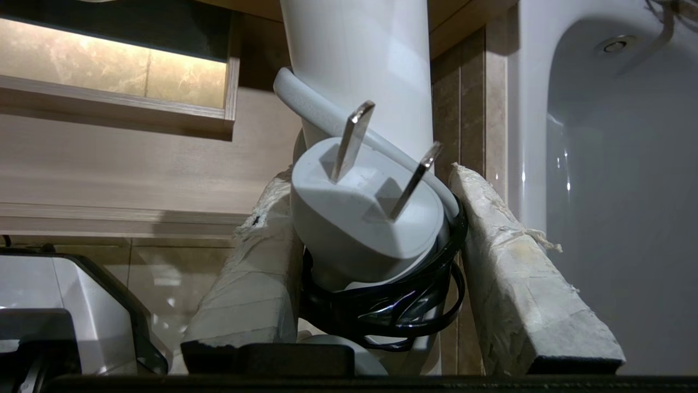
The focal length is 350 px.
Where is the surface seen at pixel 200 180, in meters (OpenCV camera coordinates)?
(-0.298, -0.034, 0.696)

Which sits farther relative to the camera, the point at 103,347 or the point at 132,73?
the point at 132,73

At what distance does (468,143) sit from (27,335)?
0.818 m

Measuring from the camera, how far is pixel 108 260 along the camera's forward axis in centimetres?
82.3

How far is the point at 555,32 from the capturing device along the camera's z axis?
0.626 m

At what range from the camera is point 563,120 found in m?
1.112

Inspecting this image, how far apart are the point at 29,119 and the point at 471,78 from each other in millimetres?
759

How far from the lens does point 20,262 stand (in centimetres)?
57.5

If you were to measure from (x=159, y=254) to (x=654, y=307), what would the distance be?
4.108ft

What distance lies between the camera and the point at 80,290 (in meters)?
0.610

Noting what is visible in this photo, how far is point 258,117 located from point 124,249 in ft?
1.516

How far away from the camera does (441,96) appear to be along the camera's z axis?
0.699 meters

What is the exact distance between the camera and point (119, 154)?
640 mm

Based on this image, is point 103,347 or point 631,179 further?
point 631,179

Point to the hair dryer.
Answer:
[359,70]

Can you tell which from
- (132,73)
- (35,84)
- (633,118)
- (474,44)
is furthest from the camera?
(633,118)

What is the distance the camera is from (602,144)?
1036 millimetres

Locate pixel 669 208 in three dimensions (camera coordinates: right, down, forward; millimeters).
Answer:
(813, 27, 889)
